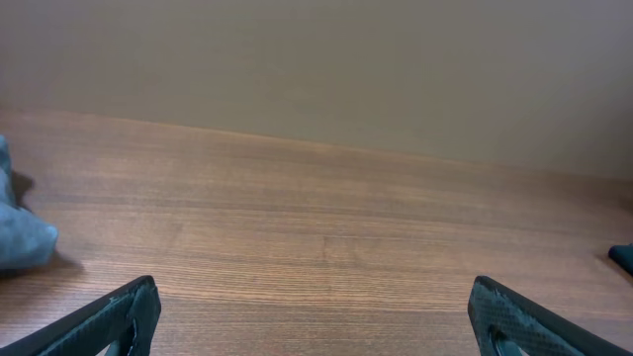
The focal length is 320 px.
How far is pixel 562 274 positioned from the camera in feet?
1.33

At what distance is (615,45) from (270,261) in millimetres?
703

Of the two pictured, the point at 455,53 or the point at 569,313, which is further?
the point at 455,53

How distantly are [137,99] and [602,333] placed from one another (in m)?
0.72

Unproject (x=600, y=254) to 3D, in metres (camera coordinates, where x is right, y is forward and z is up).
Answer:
(0.415, 0.465, -0.111)

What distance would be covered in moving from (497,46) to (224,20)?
46.1 centimetres

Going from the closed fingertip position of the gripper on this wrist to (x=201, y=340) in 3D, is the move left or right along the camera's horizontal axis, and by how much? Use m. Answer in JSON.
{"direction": "left", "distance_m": 0.091}

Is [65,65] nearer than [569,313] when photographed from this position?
No

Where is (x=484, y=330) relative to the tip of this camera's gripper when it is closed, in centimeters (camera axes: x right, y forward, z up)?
(4.7, -0.7, -0.8)

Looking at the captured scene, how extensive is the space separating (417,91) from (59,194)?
0.56 metres

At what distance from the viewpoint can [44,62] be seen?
510mm

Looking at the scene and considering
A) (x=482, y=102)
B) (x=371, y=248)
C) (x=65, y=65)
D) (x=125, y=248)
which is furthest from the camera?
(x=482, y=102)

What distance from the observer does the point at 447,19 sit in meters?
0.52

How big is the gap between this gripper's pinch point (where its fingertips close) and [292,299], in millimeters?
222

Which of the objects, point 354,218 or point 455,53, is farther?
point 455,53

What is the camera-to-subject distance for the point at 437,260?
388 mm

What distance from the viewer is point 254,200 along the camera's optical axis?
42.7 centimetres

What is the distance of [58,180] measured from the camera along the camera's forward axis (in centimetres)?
38.7

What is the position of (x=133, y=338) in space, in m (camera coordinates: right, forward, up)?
(-0.048, 0.083, -0.042)

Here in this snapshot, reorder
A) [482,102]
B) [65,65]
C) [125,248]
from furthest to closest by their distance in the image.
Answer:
1. [482,102]
2. [65,65]
3. [125,248]

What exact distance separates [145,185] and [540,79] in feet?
2.26

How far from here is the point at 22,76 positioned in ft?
1.70

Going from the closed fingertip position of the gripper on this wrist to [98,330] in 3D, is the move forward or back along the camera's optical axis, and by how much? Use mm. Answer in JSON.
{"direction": "back", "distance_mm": 26}

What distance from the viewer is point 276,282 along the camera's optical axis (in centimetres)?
31.5

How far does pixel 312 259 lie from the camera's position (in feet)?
1.15

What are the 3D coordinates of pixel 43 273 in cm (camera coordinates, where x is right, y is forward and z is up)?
(-23.8, 27.5, -8.2)

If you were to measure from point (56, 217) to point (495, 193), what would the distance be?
643 mm
